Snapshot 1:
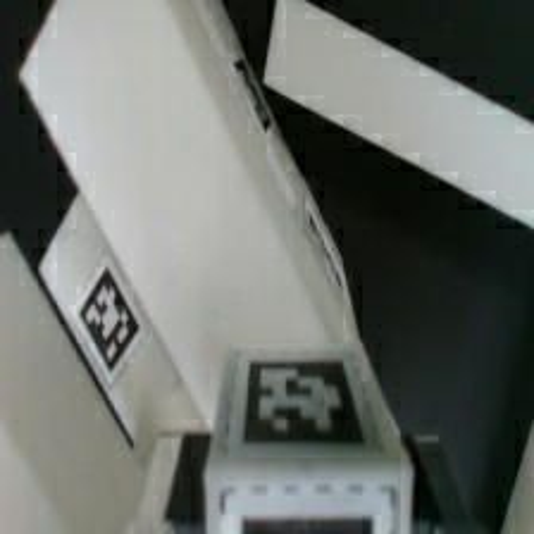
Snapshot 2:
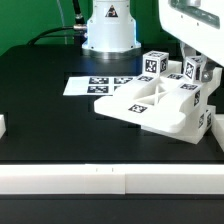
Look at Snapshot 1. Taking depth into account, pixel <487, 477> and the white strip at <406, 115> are 119 millimetres apart.
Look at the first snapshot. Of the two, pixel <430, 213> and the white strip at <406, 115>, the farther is pixel <430, 213>.
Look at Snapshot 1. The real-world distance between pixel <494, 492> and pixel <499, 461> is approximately 10 millimetres.
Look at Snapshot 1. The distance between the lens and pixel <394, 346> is 185 millimetres.
